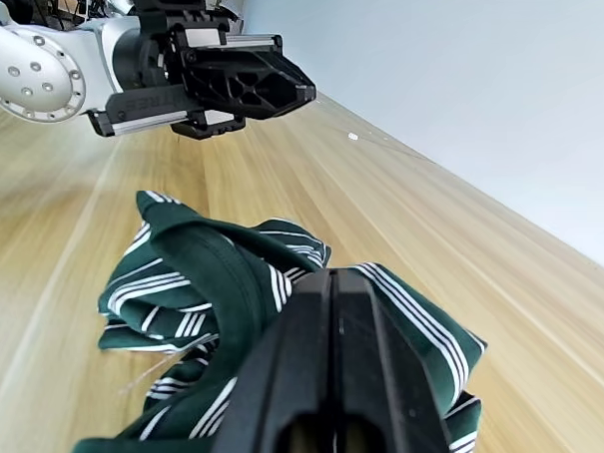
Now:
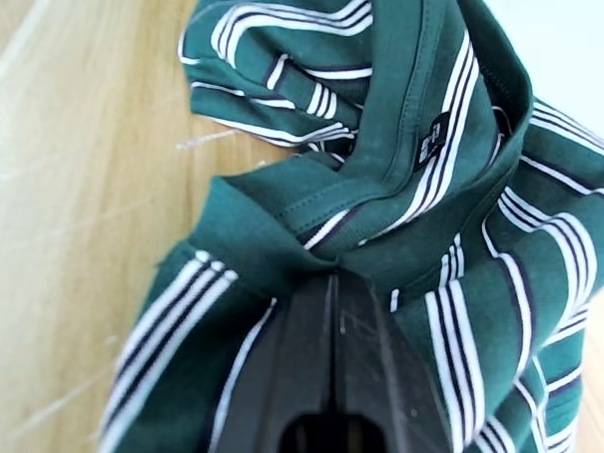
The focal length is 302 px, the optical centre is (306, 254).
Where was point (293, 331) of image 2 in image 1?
on the gripper
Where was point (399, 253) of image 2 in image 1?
hidden
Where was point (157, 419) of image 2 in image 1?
out of view
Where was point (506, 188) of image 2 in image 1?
hidden
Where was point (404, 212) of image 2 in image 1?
hidden
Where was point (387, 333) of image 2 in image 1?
on the gripper
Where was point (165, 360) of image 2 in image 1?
out of view
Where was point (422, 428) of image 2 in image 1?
on the gripper
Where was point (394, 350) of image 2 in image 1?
on the gripper
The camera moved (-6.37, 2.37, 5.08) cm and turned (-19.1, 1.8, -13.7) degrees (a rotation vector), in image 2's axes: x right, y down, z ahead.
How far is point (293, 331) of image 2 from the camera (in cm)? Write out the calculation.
Match in image 1: it moves with the camera, so can't triangulate
Depth ~ 6.4 cm
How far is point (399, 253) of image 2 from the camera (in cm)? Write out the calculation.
Match in image 1: hidden, so can't triangulate
Depth ~ 10.9 cm
